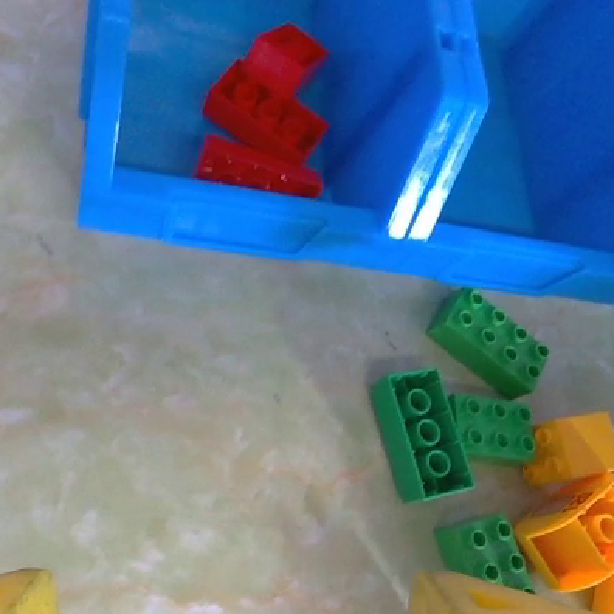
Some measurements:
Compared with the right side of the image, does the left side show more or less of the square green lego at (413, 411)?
Less
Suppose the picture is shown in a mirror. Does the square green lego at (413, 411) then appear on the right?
No
